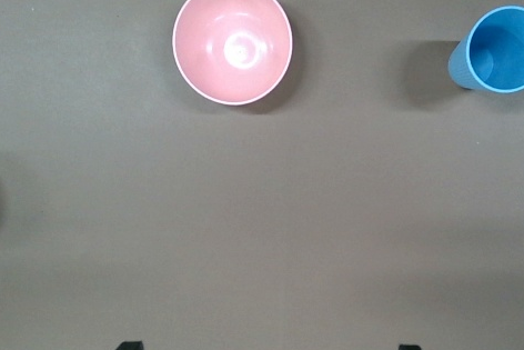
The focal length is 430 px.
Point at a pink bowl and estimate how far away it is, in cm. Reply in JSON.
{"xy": [232, 42], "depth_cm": 52.1}
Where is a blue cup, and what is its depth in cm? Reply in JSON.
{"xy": [502, 57], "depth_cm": 49.7}
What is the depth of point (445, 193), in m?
0.549
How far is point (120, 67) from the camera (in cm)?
54.1
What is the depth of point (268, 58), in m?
0.519
